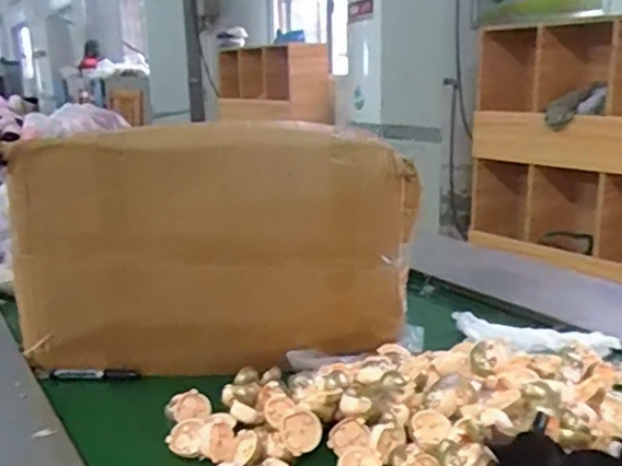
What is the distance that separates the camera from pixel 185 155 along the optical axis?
0.879 meters

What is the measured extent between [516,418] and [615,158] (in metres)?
2.018

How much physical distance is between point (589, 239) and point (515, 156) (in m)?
0.467

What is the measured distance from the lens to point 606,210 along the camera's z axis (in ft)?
8.341

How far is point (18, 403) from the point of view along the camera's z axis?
906mm

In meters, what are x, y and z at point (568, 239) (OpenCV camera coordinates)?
(1.113, 0.026, 2.703)

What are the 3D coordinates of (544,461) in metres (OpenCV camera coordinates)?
(0.215, 0.210, 0.577)

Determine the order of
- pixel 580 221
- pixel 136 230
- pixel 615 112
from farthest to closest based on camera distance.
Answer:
pixel 580 221 → pixel 615 112 → pixel 136 230

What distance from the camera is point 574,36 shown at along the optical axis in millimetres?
2445

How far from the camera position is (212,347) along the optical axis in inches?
38.73

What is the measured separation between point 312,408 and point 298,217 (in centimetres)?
28.6

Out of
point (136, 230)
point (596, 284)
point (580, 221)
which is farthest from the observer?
point (580, 221)

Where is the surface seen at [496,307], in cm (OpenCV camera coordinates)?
(39.0, 15.8, 131.6)

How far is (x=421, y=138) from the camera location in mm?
2816

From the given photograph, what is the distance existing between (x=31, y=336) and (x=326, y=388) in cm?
47.1

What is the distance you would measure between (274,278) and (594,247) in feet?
6.768

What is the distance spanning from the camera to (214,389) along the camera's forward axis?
0.889 m

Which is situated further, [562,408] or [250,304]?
[250,304]

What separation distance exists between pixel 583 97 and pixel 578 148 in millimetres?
240

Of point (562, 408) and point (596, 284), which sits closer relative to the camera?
point (562, 408)

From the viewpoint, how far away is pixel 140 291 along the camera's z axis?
3.097ft

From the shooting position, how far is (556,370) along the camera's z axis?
34.52 inches
